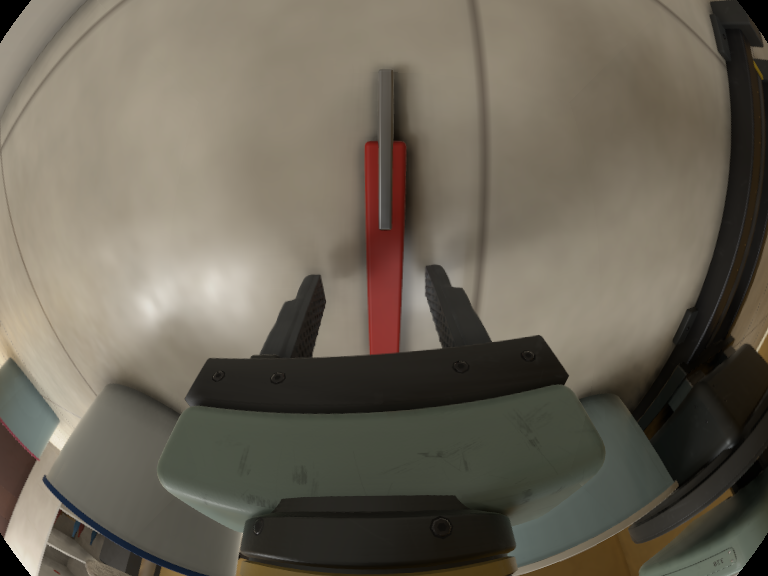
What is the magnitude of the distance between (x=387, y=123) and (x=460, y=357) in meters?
0.115

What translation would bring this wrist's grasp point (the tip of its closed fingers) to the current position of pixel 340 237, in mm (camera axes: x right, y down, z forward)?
(-21, -28, 0)

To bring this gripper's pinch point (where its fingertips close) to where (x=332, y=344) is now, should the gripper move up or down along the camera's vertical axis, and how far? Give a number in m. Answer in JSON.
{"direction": "down", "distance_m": 0.046}

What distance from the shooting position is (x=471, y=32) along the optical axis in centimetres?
10.3

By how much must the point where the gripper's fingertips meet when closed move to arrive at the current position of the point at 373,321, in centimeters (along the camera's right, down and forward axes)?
(-0.1, 2.4, 1.7)

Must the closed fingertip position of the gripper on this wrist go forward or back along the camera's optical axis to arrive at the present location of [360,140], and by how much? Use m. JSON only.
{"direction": "back", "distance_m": 0.027}

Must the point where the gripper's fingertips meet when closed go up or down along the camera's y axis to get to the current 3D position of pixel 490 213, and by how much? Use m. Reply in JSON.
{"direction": "up", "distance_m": 0.044}

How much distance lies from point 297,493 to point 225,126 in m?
0.178

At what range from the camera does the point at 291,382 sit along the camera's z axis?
69 mm

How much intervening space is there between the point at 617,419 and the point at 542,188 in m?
0.309

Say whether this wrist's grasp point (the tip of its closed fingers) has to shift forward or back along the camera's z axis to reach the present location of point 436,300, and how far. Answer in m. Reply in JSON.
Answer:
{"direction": "back", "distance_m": 0.035}

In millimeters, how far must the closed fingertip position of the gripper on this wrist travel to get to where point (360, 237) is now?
30

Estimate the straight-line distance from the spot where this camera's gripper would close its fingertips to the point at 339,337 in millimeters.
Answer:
61

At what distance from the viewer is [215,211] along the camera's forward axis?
151 millimetres

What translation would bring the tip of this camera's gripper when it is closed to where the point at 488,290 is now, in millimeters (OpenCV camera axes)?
(80, 4, 22)

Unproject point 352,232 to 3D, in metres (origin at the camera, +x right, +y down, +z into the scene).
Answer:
(-0.019, -0.034, 0.163)

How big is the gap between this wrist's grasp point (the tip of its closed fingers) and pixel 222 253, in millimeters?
107

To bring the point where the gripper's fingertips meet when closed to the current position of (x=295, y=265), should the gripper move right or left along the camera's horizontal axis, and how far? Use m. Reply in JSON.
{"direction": "left", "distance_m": 0.052}

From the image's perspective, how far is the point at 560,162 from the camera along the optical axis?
5.55 inches

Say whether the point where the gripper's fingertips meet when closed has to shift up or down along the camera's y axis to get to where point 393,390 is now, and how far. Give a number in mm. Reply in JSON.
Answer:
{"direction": "down", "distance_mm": 28}
